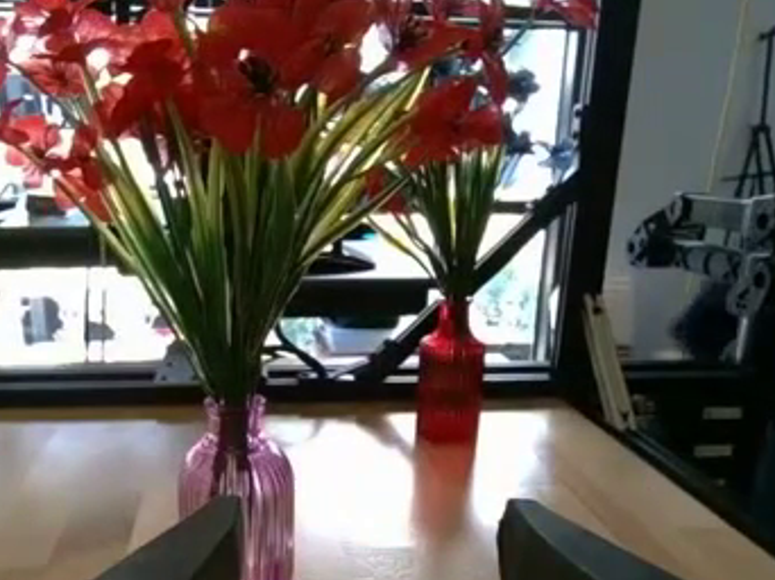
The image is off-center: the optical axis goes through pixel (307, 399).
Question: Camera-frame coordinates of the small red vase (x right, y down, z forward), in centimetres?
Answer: 13.0, -4.3, 67.8

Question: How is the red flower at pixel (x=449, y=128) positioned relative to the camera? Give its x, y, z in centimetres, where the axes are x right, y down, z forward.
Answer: 5.4, -10.6, 28.3

